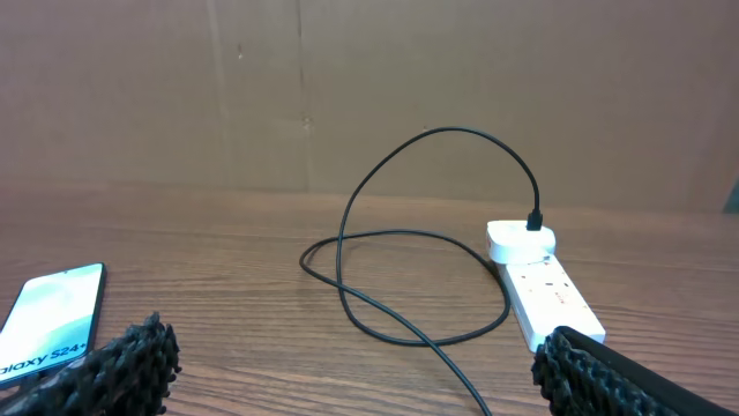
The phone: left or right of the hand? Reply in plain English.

Left.

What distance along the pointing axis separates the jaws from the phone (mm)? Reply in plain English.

I'd say 183 millimetres.

